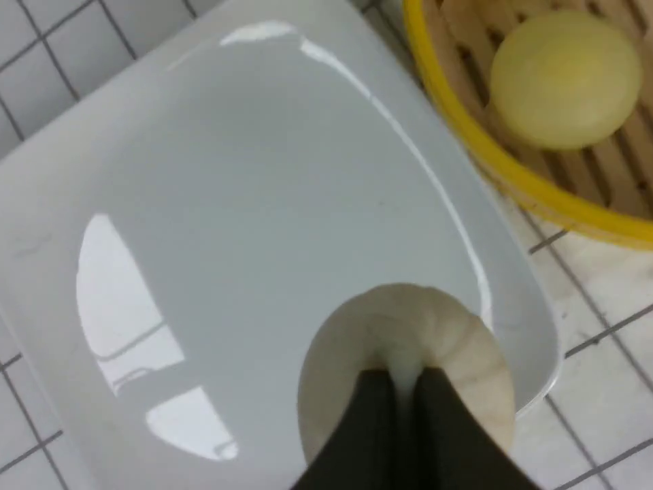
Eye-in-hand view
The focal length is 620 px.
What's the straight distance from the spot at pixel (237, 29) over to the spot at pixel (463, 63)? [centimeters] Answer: 12.1
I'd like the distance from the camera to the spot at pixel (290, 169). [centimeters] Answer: 31.3
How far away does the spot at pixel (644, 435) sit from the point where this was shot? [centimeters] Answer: 26.0
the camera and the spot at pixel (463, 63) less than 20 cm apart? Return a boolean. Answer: false
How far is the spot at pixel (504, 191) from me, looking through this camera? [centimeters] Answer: 27.2
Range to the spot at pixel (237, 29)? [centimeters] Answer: 31.9
